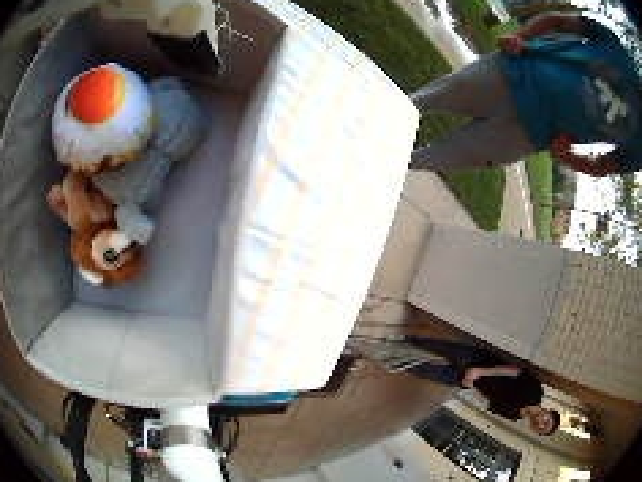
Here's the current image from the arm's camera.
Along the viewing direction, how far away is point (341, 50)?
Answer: About 291 millimetres.
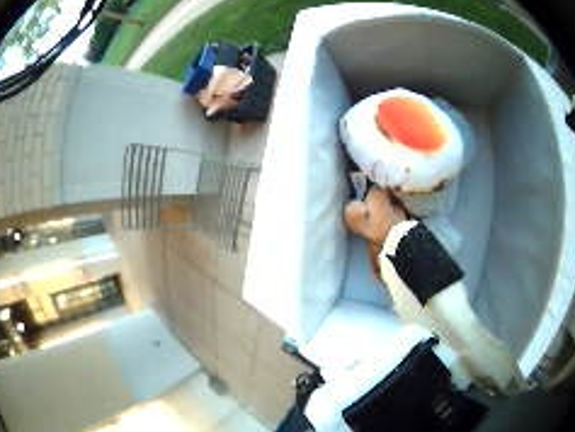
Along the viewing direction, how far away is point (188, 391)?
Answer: About 1879 millimetres.
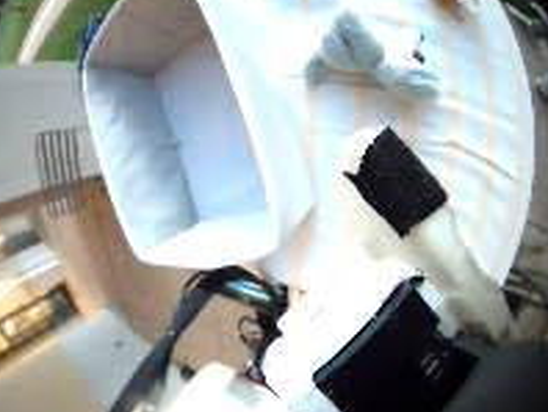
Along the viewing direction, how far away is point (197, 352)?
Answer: About 2100 millimetres.
